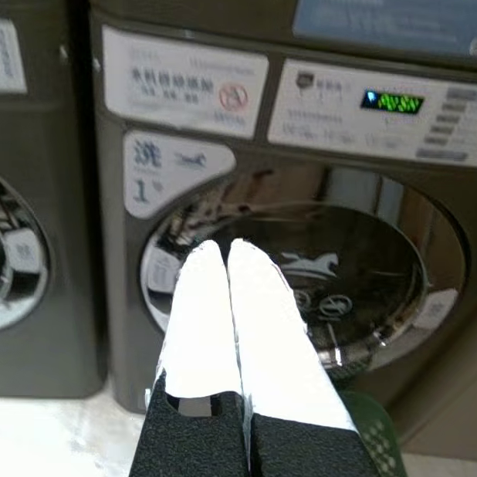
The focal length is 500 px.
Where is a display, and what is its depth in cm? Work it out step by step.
Pixel: (396, 103)
Edge pixels: (363, 99), (421, 106)
Span in pixels = √((421 − 363)² + (106 − 99)²) = 58 px
Actual span ≈ 6.5 cm
Depth = focal length × actual span / span in pixels = 500 × 6.5 / 58 = 56.0 cm
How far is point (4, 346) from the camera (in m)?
1.070
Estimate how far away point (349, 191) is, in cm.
66.1
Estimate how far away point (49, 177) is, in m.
0.735
